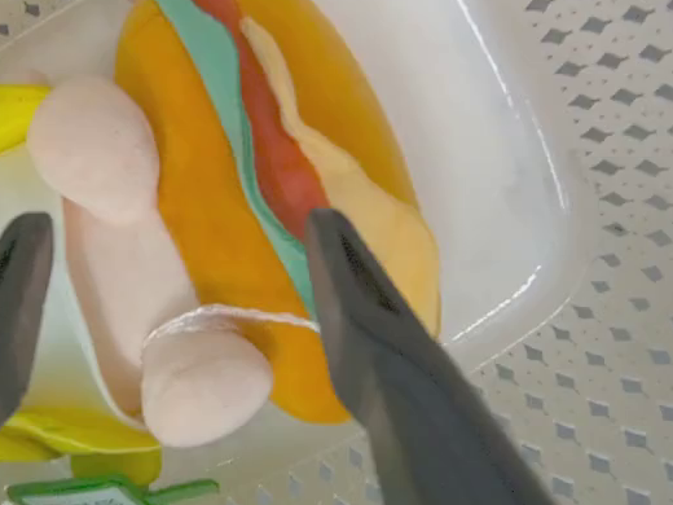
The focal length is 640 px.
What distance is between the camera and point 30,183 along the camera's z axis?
151 millimetres

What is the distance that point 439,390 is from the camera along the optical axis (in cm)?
7.2

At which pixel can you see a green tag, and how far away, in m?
(97, 501), 0.184 m

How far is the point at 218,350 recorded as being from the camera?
0.527 ft

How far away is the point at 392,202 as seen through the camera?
164 mm

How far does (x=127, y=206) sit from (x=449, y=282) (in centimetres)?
14.2

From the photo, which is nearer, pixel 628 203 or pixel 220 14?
pixel 220 14

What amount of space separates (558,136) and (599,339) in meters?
0.072

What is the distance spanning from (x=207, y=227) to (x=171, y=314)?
0.082ft

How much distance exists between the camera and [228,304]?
0.525 ft

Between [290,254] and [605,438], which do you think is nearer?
[290,254]

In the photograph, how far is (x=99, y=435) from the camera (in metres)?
0.164

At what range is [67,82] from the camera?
0.150 m

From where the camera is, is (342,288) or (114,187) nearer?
(342,288)

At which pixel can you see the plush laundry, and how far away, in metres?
[202, 130], 0.151 metres

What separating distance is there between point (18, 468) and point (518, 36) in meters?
0.222

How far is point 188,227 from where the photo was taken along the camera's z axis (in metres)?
0.155

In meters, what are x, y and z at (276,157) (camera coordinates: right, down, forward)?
(-0.015, -0.023, 0.152)

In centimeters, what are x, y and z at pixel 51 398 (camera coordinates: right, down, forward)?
(-7.5, 3.9, 15.8)
